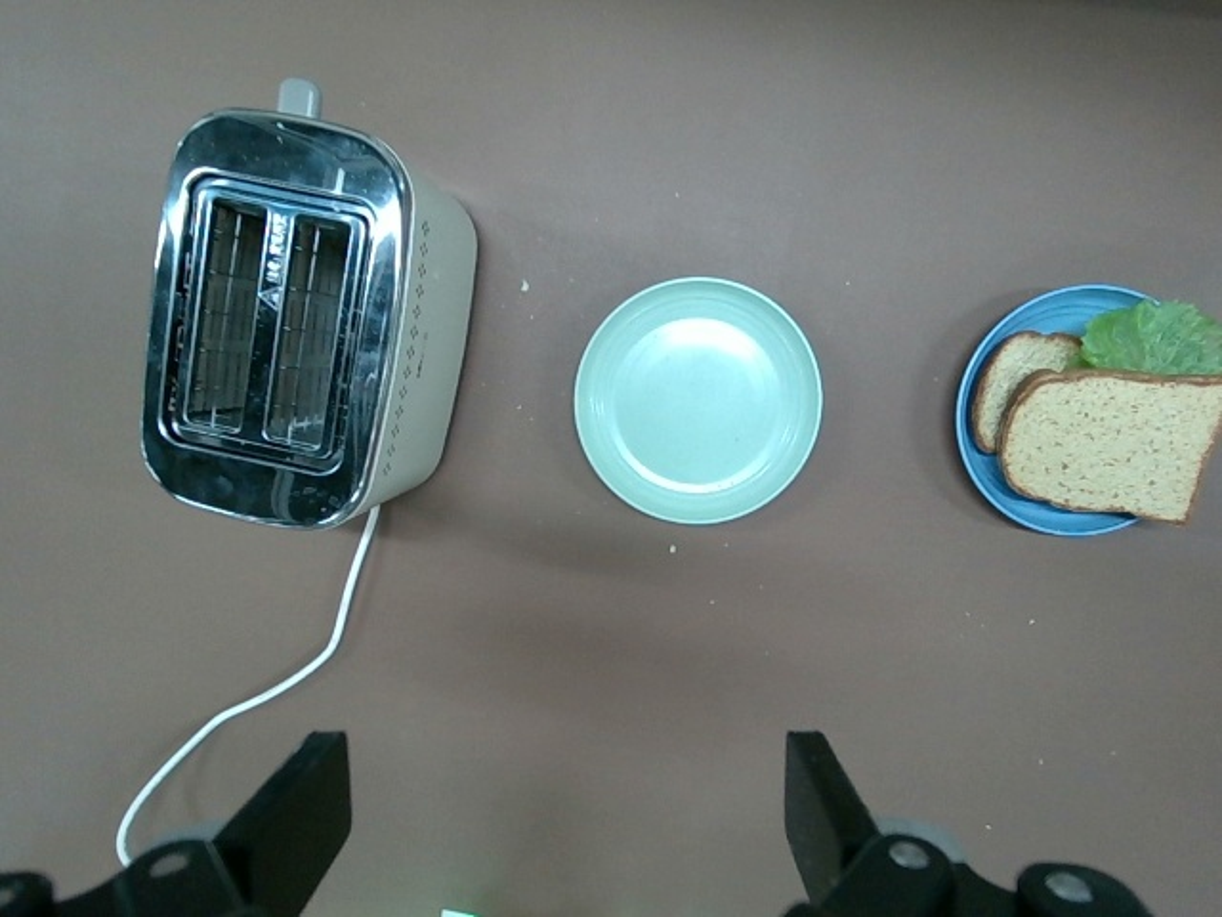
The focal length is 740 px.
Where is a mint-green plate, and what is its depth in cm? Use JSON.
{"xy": [697, 409], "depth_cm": 61.8}
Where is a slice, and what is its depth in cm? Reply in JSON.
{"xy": [1096, 440], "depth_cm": 55.7}
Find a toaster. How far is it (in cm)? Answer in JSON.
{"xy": [316, 266], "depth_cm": 47.6}
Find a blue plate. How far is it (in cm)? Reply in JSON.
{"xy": [1062, 310], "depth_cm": 58.8}
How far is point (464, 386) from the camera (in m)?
0.635
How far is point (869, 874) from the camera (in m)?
0.100
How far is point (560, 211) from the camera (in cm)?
61.1
